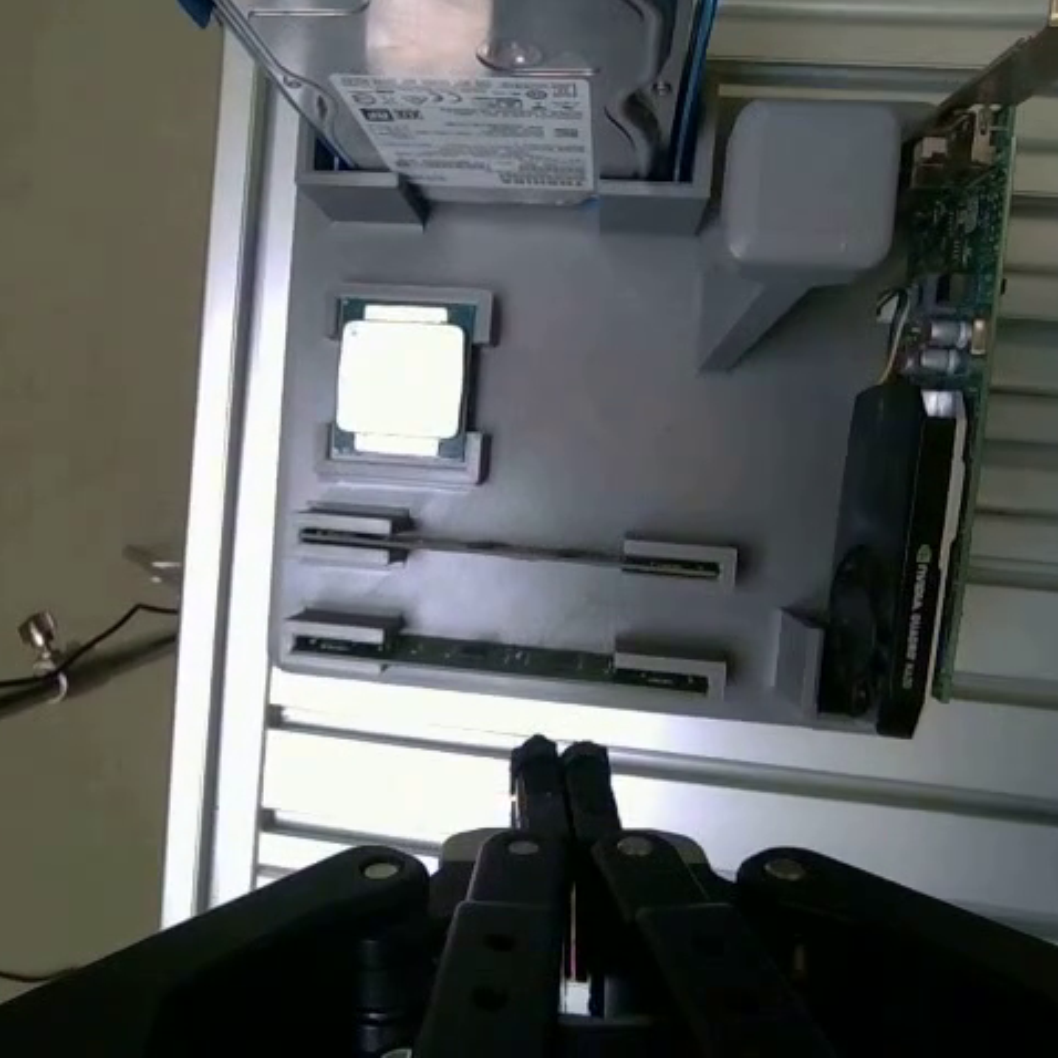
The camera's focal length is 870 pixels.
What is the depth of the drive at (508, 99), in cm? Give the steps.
Actual size ≈ 10.5 cm
Edge pixels: (288, 99), (696, 99)
Size in pixels = 696 − 288 = 408 px
Distance = focal length × actual size / size in pixels = 870 × 10.5 / 408 = 22.4 cm
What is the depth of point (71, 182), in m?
1.209
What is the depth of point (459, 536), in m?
0.302
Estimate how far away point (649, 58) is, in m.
0.184
